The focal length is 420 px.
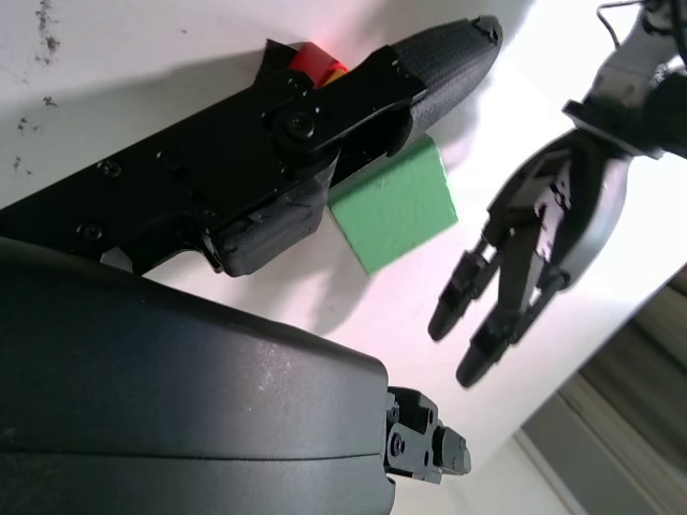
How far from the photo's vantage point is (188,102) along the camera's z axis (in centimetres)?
26.1

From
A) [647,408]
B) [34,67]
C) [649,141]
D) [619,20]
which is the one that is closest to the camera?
[34,67]

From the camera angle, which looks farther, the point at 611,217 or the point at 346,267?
the point at 346,267

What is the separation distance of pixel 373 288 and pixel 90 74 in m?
0.291

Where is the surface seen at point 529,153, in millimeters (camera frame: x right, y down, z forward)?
(169, -100, 401)

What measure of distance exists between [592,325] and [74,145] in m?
0.754

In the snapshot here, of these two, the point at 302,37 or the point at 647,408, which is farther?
the point at 647,408

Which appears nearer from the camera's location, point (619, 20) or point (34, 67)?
point (34, 67)

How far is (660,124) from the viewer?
0.893 feet

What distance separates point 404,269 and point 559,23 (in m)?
0.248

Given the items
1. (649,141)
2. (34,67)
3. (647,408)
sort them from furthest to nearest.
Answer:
(647,408) > (649,141) > (34,67)

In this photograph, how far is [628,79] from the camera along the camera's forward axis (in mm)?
285

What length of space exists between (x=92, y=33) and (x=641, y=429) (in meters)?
1.440

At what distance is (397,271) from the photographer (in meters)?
0.430

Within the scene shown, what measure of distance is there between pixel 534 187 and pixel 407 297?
8.45 inches

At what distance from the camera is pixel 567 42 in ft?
1.114

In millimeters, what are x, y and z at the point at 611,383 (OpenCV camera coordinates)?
(755, 364, 1219)

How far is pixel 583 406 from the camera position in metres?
1.228

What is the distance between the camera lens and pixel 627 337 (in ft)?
4.006

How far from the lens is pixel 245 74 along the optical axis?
264 millimetres

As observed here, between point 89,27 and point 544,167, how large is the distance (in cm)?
28.2

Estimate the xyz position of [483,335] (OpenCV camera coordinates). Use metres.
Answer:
(0.104, 0.061, 0.335)

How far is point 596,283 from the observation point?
625 mm
